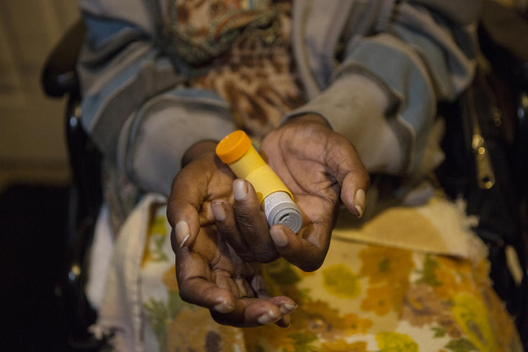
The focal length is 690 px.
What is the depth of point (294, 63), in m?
0.96
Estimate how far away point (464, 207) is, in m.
0.88
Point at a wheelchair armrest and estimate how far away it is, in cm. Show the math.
Location: (64, 63)
Opposite edges: (52, 96), (79, 20)
Size in pixels = sqrt((79 - 52)^2 + (96 - 20)^2) = 81 px
True size: about 10.5 cm
Distance from the camera = focal length * true size / size in pixels = 690 * 10.5 / 81 = 89.4 cm
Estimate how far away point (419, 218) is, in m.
0.85
